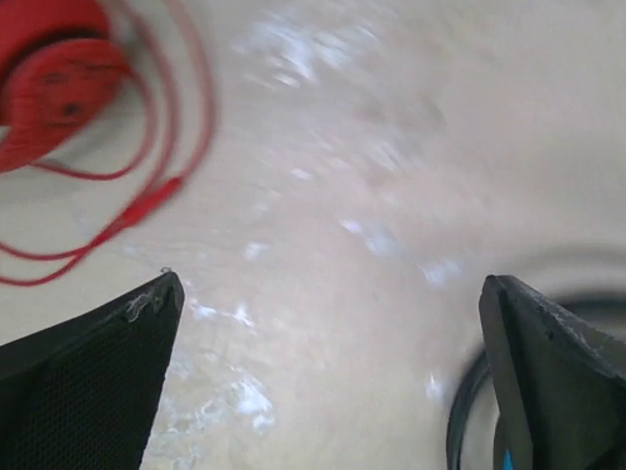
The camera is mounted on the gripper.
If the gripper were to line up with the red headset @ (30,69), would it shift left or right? left
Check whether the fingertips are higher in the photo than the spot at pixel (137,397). yes
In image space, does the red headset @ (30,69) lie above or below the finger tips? above
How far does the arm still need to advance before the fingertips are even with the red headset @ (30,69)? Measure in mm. 122 mm
